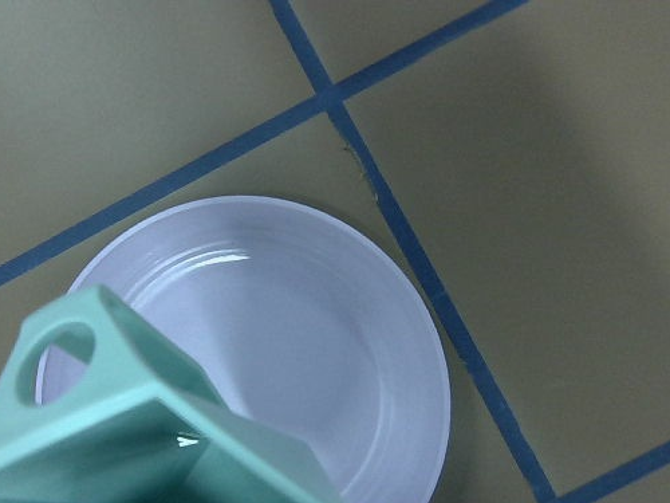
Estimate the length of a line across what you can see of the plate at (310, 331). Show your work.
True size: about 17.4 cm
Opposite edges: (157, 216), (447, 442)
Apparent size = sqrt((447 - 157)^2 + (442 - 216)^2) = 368 px
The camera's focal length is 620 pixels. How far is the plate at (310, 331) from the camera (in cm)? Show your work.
Depth = focal length * true size / apparent size = 620 * 17.4 / 368 = 29.3 cm
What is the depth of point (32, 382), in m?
0.14
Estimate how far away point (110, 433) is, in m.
0.13
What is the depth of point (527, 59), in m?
0.31
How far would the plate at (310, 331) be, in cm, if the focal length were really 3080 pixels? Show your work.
Depth = focal length * true size / apparent size = 3080 * 17.4 / 368 = 145.6 cm
